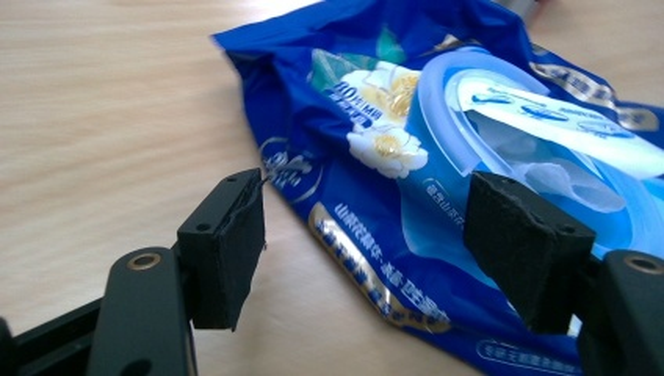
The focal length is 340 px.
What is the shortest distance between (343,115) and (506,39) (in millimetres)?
101

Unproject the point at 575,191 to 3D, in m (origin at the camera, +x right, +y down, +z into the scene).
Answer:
(0.068, 0.001, 0.095)

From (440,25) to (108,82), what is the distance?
0.159 metres

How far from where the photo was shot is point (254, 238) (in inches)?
3.60

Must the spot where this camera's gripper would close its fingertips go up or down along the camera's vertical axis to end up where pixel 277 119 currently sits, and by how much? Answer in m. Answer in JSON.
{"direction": "up", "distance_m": 0.028}

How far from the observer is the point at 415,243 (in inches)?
3.91

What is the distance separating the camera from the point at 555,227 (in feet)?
0.215

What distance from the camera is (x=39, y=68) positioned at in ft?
0.508

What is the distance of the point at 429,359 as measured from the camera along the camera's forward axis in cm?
9.8

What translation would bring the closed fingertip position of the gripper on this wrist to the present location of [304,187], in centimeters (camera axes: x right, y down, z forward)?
(-1.9, -0.2, 0.5)

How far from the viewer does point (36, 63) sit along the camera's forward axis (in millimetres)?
156

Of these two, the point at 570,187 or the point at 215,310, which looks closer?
the point at 215,310

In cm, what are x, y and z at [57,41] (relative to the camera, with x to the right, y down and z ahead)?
(-13.4, -7.2, 16.5)

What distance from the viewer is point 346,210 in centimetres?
10.8

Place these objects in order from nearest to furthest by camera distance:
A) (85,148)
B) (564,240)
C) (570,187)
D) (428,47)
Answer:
(564,240), (570,187), (85,148), (428,47)

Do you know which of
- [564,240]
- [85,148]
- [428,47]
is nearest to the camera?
[564,240]

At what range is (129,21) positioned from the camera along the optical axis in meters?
0.177

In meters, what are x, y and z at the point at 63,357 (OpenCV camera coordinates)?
(-0.044, 0.028, 0.055)

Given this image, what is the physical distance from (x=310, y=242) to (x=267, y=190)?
0.025 metres

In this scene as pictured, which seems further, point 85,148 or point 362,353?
point 85,148

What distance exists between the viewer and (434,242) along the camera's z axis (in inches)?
3.88

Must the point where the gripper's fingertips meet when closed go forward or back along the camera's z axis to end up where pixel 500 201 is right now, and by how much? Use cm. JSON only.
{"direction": "back", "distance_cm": 3.1}

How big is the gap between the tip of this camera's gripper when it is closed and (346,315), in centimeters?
4.1

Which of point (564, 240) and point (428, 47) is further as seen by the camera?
point (428, 47)

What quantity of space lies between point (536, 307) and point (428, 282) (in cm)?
2.9

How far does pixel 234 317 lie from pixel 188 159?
0.083m

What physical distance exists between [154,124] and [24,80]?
0.212 feet
